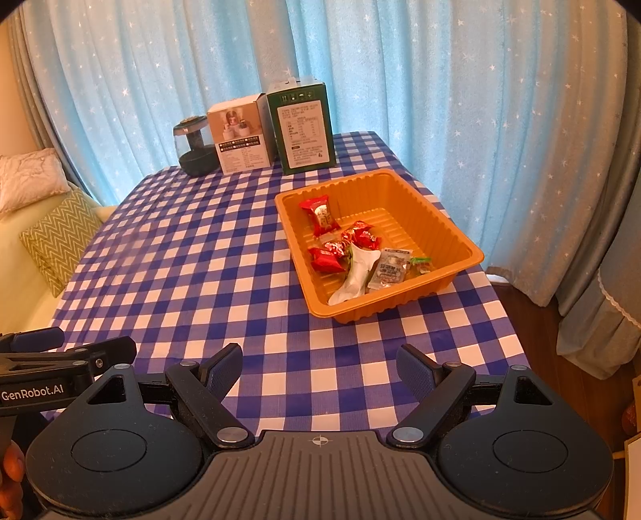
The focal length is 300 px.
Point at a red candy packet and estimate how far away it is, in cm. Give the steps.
Position in the image: (317, 208)
Edge pixels: (312, 198), (326, 233)
Size in the image = √((326 - 312)² + (233 - 198)²) = 38 px
True size ≈ 6.2 cm
Depth = focal length · true size / size in the image = 300 · 6.2 / 38 = 48.9 cm
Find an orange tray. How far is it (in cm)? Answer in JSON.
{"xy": [377, 197], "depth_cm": 51.9}
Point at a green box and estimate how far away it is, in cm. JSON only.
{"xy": [299, 107], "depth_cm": 56.7}
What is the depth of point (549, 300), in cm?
109.6
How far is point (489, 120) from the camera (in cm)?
72.8
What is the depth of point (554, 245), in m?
0.956
